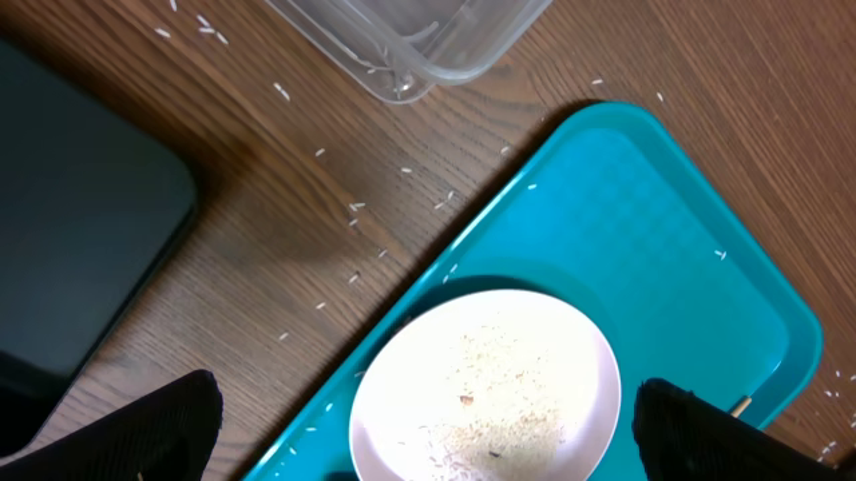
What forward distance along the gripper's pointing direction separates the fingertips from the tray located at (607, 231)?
~7.7 inches
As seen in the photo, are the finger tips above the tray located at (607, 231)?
no
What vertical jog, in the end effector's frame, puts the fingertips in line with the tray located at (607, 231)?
2.0 inches down
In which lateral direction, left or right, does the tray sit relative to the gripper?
right
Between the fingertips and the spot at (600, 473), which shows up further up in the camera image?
the fingertips
